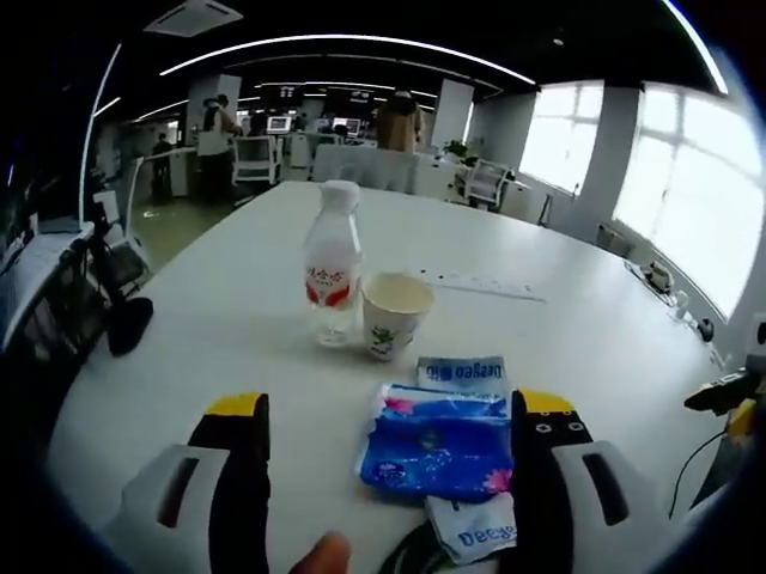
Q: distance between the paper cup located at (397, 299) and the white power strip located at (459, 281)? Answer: Best guess: 0.212 m.
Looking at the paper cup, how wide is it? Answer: Somewhere near 0.057 m.
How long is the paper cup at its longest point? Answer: 0.087 m, roughly.
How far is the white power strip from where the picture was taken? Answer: About 0.446 m.
